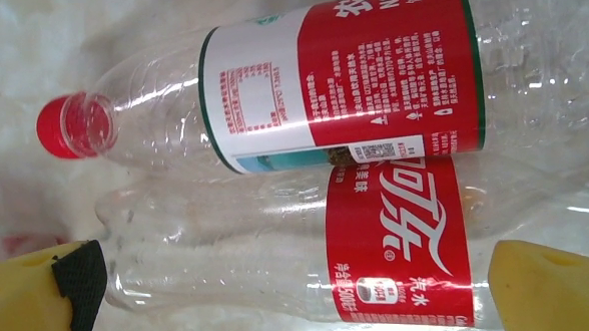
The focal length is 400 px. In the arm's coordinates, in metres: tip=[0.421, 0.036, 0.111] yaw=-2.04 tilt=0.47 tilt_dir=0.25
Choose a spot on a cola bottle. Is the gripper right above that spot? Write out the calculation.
Cola bottle: pixel (395, 248)
Spot straight below the gripper: (340, 197)
Error right in the image ~ 0.020 m
Error up in the image ~ -0.012 m
Image right, in the arm's axes = (cos(yaw), sin(yaw)) = (cos(-2.04), sin(-2.04)) = (-0.452, -0.892)
Image up, in the arm's axes = (-sin(yaw), cos(yaw)) = (0.892, -0.452)
Move = error right * image right + error up * image up = 0.020 * (-0.452, -0.892) + (-0.012) * (0.892, -0.452) = (-0.020, -0.012) m
New position = tip + move = (0.421, 0.036) + (-0.020, -0.012) = (0.401, 0.024) m
Length of the move = sqrt((-0.020)**2 + (-0.012)**2) = 0.023 m
Lined up (within 0.02 m)? 0.023 >= 0.02, so no
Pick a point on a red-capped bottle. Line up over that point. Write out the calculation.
Red-capped bottle: pixel (346, 82)
Spot straight below the gripper: (340, 197)
Error right in the image ~ 0.004 m
Error up in the image ~ 0.041 m
Image right, in the arm's axes = (cos(yaw), sin(yaw)) = (cos(-2.04), sin(-2.04)) = (-0.452, -0.892)
Image up, in the arm's axes = (-sin(yaw), cos(yaw)) = (0.892, -0.452)
Move = error right * image right + error up * image up = 0.004 * (-0.452, -0.892) + 0.041 * (0.892, -0.452) = (0.035, -0.022) m
New position = tip + move = (0.421, 0.036) + (0.035, -0.022) = (0.456, 0.014) m
Length of the move = sqrt(0.035**2 + (-0.022)**2) = 0.041 m
Lined up before the move (within 0.02 m)? 0.041 >= 0.02, so no
